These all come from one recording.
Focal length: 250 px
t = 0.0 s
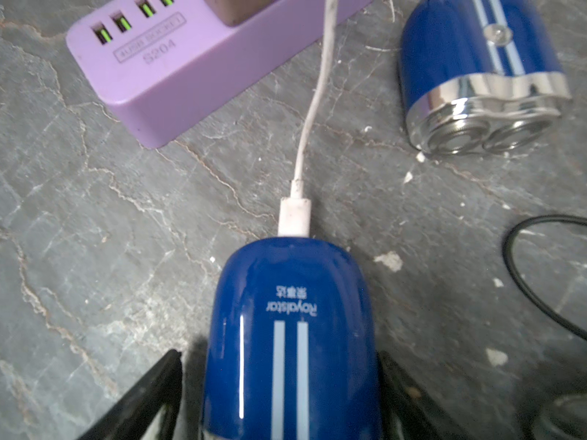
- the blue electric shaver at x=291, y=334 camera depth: 0.068 meters
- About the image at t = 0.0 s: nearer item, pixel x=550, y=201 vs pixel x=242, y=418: pixel x=242, y=418
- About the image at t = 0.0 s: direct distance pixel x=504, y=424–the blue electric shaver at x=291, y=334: 0.094 meters
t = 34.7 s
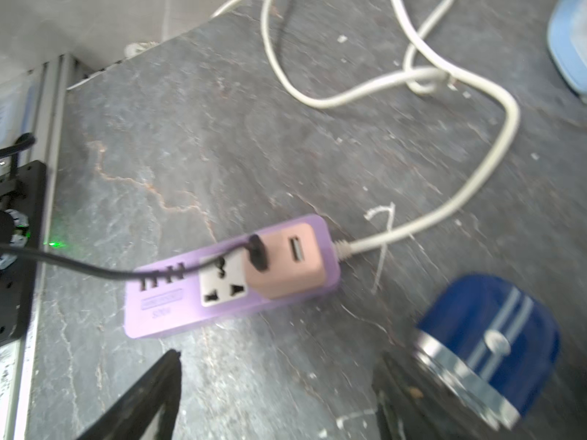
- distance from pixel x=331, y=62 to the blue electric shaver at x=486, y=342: 0.269 meters
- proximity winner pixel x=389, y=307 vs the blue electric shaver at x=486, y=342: the blue electric shaver at x=486, y=342
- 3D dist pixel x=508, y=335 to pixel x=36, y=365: 0.347 meters
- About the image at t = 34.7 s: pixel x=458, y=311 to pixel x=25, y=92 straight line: 0.591 meters
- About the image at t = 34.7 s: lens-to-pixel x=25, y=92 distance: 0.354 meters
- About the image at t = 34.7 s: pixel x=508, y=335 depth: 0.136 meters
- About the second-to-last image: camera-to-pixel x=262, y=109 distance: 0.127 meters
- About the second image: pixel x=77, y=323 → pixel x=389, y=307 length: 0.262 meters
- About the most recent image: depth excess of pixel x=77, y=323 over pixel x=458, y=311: 0.062 meters
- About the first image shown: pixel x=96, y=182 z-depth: 0.116 meters
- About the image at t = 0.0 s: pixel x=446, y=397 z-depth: 0.098 meters
